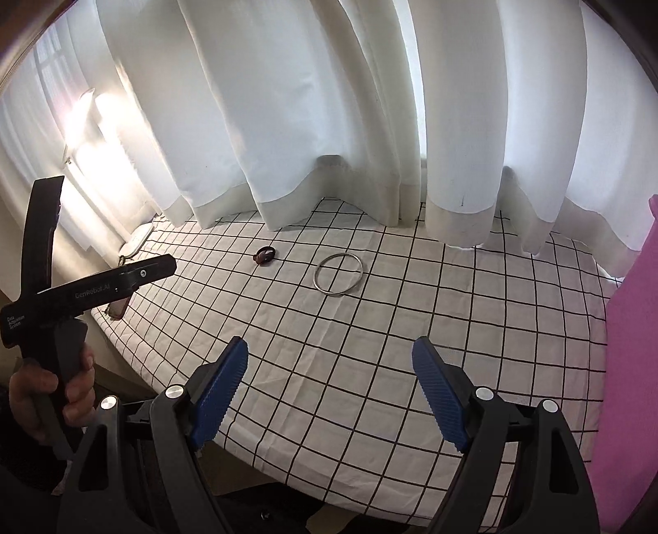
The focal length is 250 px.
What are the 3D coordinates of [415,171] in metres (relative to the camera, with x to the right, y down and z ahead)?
(0.113, -0.147, 0.303)

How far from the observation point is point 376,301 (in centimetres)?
31.6

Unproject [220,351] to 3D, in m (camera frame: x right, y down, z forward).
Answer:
(-0.160, 0.102, 0.334)

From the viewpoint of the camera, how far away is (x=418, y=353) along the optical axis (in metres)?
0.110

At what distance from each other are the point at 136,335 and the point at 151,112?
1.426 feet

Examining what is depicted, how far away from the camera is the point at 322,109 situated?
326 millimetres

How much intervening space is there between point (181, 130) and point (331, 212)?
0.330 metres

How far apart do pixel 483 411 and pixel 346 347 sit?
23.3 centimetres

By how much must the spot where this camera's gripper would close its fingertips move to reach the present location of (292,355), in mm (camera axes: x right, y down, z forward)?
(-48, 57, 173)

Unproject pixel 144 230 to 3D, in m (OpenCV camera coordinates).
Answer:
(-0.596, -0.163, 0.644)

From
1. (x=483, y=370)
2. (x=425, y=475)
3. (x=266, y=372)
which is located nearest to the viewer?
(x=425, y=475)

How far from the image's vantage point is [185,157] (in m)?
0.389

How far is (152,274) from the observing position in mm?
154

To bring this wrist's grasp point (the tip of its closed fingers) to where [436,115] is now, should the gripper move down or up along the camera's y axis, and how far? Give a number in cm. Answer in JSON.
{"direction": "up", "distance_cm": 20.1}

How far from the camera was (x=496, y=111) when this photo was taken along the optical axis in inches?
6.66

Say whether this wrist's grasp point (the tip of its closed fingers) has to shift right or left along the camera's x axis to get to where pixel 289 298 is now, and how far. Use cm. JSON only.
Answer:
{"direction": "left", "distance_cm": 5.9}

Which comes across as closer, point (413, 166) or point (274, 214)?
point (413, 166)

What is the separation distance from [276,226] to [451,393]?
1.375ft

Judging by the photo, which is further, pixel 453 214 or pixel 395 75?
pixel 453 214

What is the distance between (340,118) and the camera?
319 millimetres

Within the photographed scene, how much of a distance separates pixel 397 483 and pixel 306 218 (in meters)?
0.427

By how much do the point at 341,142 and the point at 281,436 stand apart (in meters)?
0.420

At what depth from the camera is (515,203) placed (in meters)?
0.292

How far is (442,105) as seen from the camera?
0.183 metres

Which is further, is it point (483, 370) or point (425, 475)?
point (483, 370)

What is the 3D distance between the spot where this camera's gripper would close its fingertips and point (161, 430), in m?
0.092

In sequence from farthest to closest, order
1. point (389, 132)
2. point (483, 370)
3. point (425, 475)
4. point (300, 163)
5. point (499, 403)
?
point (300, 163) > point (389, 132) > point (483, 370) > point (425, 475) > point (499, 403)
